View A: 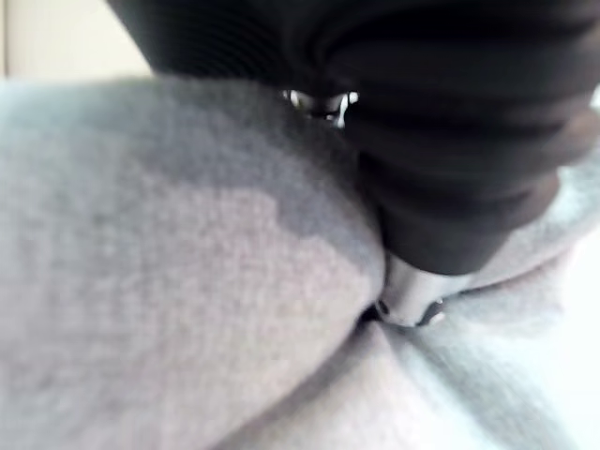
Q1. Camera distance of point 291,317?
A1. Approximately 6.5 cm.

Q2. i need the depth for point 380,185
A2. That's 6.3 cm.

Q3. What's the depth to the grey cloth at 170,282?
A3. 5.3 cm from the camera.

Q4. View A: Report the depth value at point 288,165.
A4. Roughly 6.6 cm.

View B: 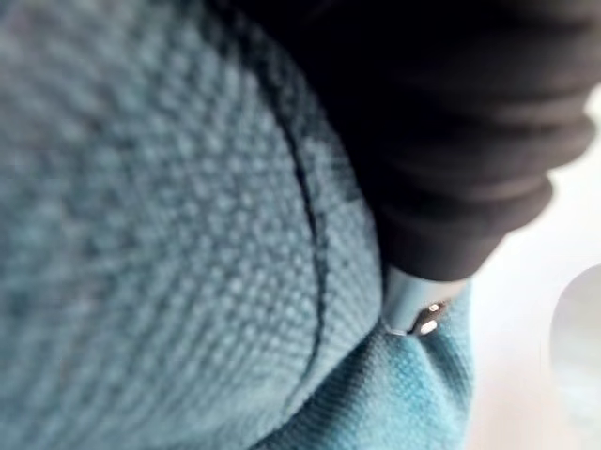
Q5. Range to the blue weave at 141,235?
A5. Roughly 4.7 cm.

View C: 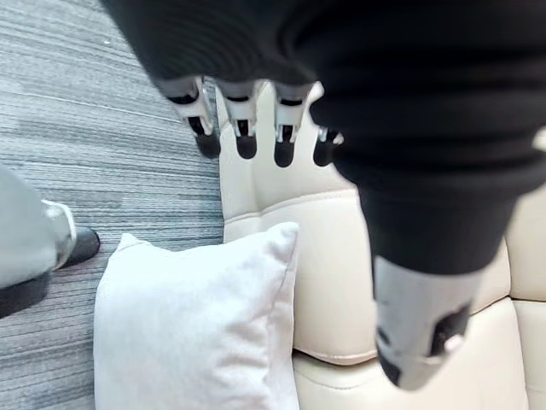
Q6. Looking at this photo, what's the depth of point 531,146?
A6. It's 4.4 cm away.

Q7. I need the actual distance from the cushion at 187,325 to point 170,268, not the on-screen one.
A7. They're about 7.1 cm apart.

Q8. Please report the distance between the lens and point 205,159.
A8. Roughly 51.5 cm from the viewpoint.

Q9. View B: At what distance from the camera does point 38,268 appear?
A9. It's roughly 4.1 cm from the lens.

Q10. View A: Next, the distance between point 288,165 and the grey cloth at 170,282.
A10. About 3.6 cm.

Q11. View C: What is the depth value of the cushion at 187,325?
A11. It's about 23.3 cm away.

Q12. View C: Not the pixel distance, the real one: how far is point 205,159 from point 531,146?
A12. It's about 51.7 cm.

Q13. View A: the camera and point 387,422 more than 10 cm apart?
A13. no

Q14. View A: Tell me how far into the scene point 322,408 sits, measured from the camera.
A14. About 7.4 cm from the camera.

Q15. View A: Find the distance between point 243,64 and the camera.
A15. Maybe 6.2 cm.

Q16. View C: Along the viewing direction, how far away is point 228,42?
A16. Maybe 6.1 cm.

